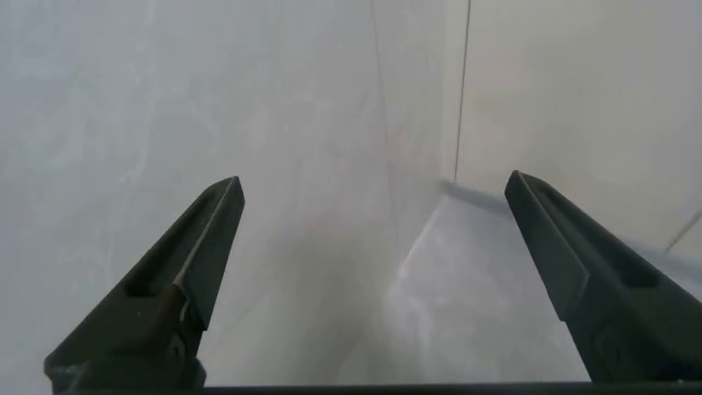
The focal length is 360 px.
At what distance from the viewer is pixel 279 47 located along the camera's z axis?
1.012 ft

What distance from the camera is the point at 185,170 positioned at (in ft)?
0.906

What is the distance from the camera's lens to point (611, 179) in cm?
58.1

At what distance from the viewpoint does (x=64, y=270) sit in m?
0.223

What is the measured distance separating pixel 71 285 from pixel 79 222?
0.043 meters

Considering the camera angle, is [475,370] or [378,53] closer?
[378,53]

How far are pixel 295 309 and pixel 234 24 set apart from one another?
0.354 metres

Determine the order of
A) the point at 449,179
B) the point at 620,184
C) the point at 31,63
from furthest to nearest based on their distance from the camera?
the point at 449,179, the point at 620,184, the point at 31,63

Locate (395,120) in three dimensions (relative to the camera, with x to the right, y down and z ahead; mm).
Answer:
(69, -117, 530)

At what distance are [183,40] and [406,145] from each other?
0.406 meters

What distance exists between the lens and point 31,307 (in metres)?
0.215

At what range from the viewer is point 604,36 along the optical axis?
17.95 inches

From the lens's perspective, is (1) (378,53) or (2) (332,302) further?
(2) (332,302)

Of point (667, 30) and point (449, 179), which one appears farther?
point (449, 179)

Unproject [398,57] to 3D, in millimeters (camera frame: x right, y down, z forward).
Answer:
(67, -188, 477)

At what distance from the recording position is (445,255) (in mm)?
805

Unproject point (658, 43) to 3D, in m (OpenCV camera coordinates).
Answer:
(0.374, -0.188, 0.432)

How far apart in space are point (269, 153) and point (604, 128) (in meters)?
0.499

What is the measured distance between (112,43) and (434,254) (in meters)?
0.718

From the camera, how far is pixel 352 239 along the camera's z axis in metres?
0.555

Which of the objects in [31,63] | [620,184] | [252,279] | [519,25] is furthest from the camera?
[620,184]

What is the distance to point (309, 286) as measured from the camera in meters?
0.495

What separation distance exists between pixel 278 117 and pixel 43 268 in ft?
0.678
